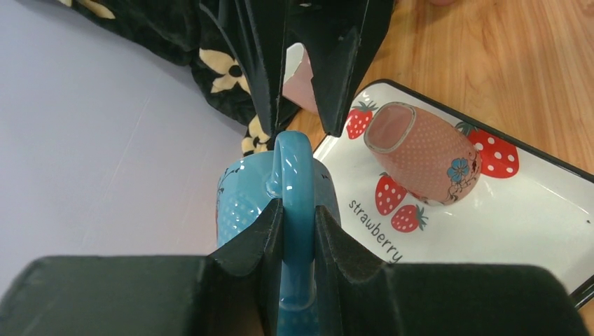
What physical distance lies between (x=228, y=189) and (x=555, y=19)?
0.37m

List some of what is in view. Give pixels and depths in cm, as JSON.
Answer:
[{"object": "blue mug", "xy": [245, 192], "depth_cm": 16.8}, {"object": "strawberry tray", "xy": [511, 210], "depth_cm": 26.5}]

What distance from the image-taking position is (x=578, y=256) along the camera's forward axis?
0.722 ft

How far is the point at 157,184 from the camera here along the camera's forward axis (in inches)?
23.71

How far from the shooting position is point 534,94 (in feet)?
0.95

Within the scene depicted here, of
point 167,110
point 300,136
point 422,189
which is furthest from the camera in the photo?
point 167,110

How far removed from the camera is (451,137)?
0.27 m

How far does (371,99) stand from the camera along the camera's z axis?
45.8 centimetres

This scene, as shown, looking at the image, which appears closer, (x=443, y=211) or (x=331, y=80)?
(x=331, y=80)

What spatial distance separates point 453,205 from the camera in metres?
0.30

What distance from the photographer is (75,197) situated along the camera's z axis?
512 mm

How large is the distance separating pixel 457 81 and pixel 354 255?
0.36 m

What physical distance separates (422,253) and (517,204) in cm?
9.8

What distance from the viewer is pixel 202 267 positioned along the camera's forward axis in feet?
0.12

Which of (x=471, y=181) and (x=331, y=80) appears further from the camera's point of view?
(x=471, y=181)

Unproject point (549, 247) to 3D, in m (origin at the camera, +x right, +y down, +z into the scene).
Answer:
(0.195, 0.060, 0.235)

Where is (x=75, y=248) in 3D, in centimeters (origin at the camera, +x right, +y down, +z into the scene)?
(-38.0, 13.0, 50.0)

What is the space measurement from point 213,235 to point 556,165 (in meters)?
0.59
